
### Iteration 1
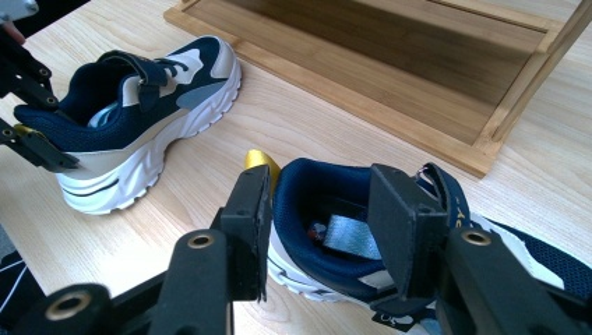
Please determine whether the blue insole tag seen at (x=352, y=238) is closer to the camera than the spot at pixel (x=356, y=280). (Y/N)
N
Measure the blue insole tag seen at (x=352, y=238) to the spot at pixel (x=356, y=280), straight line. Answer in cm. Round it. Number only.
3
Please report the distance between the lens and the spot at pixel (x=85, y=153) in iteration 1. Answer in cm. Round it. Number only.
24

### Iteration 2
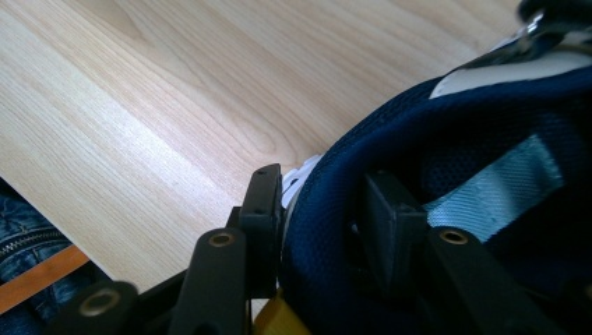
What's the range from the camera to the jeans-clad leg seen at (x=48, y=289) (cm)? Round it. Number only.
22
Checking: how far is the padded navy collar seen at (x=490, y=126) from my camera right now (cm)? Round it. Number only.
12
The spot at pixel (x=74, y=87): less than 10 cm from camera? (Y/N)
N
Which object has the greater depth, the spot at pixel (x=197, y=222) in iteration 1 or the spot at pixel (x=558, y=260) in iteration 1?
spot at pixel (x=197, y=222) in iteration 1

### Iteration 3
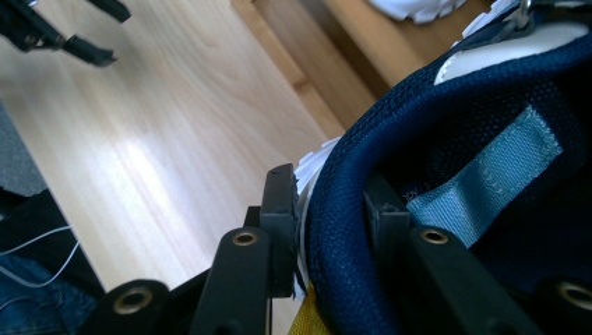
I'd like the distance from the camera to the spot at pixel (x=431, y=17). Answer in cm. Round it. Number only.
18
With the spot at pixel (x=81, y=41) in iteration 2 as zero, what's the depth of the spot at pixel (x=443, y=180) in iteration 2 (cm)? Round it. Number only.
-8
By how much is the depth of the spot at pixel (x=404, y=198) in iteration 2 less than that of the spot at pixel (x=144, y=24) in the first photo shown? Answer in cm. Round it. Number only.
38
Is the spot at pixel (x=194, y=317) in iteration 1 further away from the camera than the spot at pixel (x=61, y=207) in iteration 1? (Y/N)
N
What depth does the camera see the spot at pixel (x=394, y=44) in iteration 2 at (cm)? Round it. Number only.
16
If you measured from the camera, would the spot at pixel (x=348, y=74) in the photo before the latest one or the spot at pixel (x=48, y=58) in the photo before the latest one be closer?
spot at pixel (x=348, y=74) in the photo before the latest one
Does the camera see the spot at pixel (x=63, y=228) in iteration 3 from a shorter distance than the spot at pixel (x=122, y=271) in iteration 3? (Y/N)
N
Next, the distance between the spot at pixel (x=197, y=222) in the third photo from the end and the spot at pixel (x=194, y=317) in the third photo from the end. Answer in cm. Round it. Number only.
24
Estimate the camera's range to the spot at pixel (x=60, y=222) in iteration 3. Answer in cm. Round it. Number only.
41
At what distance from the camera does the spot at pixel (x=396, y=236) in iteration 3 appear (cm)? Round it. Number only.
7
